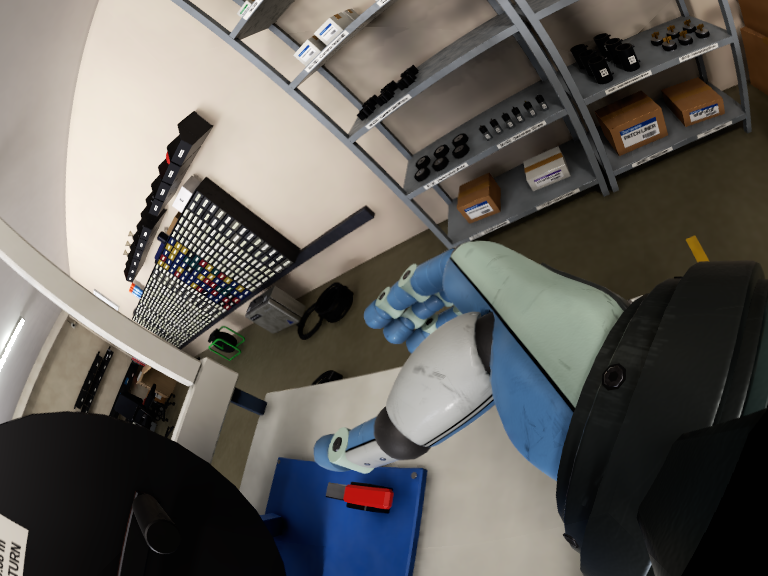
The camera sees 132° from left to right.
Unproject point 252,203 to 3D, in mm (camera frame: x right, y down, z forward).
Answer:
(-986, -634, 2304)

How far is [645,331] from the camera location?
0.123 feet

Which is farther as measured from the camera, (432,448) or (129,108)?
(129,108)

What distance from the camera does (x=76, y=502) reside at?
13.3 cm

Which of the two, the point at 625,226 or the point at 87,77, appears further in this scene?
the point at 87,77

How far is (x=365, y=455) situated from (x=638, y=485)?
8.4cm

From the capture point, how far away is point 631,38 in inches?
37.67

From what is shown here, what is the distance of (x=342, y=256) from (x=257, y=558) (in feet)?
8.136

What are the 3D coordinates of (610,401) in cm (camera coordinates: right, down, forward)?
(3.1, 1.6, 3.6)

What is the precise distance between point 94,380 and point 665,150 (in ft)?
28.327

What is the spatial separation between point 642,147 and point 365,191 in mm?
1652

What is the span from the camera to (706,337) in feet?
0.084

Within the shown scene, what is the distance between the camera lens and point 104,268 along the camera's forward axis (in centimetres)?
350.1

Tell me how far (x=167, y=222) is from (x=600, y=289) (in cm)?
331.5

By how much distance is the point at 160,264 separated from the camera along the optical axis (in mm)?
2878

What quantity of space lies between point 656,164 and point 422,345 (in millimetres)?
1820

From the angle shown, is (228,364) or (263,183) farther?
(228,364)

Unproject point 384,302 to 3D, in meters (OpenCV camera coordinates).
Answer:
(0.000, 0.007, 0.164)

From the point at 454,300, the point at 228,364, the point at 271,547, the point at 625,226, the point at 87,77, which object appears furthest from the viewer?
the point at 228,364

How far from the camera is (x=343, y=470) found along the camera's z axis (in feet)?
0.368

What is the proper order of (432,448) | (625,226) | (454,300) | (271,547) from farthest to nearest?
(625,226) > (432,448) > (271,547) > (454,300)

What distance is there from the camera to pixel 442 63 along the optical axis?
1.105 m

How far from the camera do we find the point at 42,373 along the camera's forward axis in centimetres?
397.1
